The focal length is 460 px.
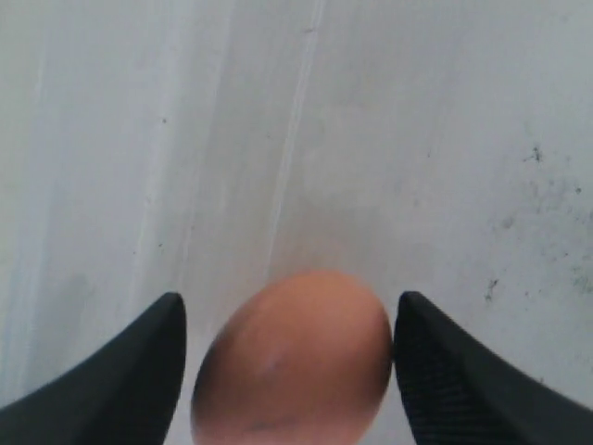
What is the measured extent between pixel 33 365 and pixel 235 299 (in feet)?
0.21

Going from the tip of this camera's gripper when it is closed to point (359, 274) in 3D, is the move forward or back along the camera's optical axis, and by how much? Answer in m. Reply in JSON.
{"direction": "forward", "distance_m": 0.022}

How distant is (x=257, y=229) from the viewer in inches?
5.47

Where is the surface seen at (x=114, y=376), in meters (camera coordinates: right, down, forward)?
(-0.030, 0.029, 0.077)

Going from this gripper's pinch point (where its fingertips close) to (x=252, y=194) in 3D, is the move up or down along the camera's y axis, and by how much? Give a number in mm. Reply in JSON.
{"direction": "up", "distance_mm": 34}

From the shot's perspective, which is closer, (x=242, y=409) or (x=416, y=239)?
(x=242, y=409)

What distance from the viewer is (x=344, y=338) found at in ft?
0.34

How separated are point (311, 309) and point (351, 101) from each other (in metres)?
0.07

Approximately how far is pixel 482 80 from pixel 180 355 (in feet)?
0.38

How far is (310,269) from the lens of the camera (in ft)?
0.46

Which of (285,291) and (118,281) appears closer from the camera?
(285,291)

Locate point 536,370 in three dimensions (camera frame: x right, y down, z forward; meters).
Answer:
(0.079, 0.055, 0.151)

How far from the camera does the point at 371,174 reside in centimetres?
14.0

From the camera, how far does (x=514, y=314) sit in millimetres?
148

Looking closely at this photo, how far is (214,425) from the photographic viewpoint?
0.327 feet

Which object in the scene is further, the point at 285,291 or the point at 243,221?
the point at 243,221

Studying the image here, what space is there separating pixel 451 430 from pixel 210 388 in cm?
5.0

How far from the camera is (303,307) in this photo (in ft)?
0.34

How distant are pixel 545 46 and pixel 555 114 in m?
0.02

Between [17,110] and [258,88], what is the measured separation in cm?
6.9

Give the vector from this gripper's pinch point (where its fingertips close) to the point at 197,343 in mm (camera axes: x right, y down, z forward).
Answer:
(-29, 12, 21)

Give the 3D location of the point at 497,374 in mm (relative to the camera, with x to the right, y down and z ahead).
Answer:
(35, 30, 80)

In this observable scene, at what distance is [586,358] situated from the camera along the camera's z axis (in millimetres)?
152

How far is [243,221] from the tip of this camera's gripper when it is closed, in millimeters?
35

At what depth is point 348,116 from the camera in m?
0.14
